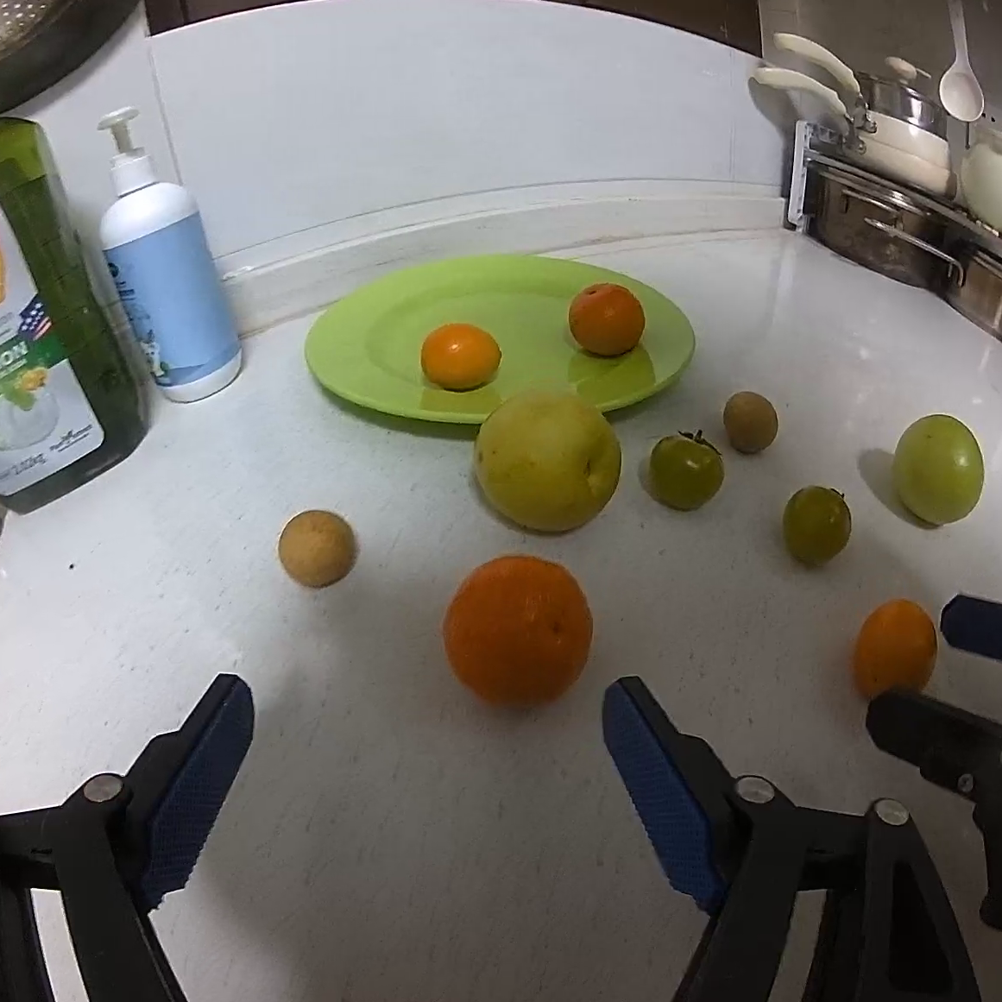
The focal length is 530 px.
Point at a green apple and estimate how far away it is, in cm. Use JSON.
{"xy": [545, 451], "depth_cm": 16.2}
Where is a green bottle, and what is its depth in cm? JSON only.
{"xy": [8, 338], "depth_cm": 18.4}
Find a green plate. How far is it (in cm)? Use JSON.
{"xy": [362, 346], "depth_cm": 28.6}
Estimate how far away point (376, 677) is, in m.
0.160
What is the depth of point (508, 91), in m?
0.314
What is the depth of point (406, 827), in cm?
12.6
